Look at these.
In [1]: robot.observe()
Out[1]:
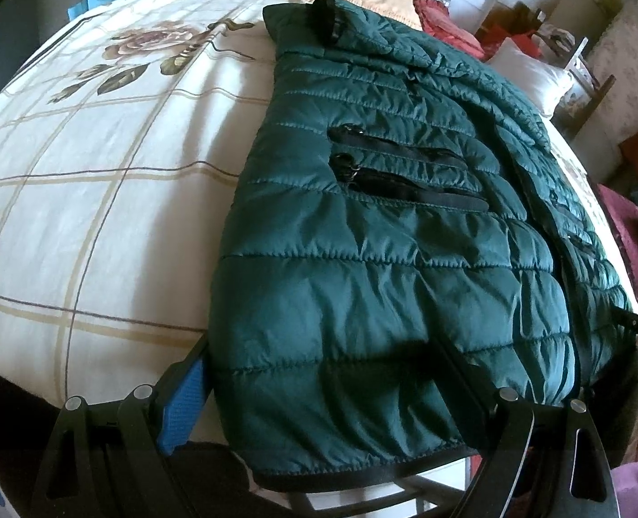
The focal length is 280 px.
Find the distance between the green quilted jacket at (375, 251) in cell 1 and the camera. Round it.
5 inches
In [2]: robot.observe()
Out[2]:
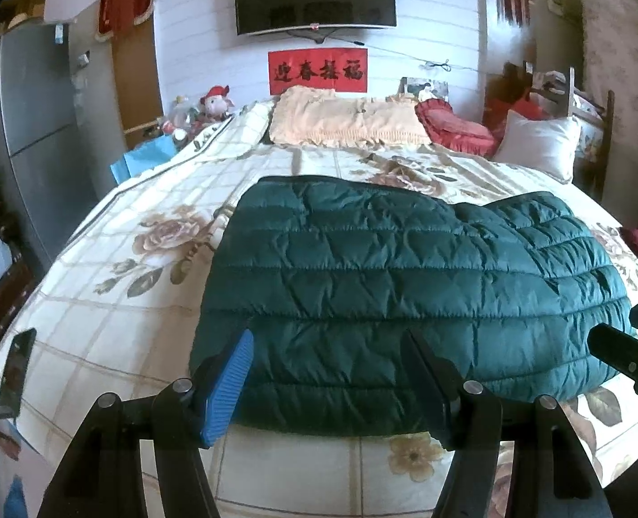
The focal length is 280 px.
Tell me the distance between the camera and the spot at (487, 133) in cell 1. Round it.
10 inches
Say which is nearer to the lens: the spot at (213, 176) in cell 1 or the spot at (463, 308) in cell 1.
the spot at (463, 308) in cell 1
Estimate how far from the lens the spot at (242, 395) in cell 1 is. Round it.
3 inches
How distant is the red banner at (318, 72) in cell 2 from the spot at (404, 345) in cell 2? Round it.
56 inches
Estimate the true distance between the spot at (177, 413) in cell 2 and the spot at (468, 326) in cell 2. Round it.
7 inches
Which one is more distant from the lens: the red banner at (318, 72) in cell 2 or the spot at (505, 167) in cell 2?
the red banner at (318, 72) in cell 2
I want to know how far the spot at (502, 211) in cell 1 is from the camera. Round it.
6 inches
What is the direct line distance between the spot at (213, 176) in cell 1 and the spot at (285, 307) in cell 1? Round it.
4 inches
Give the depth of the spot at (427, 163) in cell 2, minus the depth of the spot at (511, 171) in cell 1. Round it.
19 inches
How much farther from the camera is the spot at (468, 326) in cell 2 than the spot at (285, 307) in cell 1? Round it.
2 inches
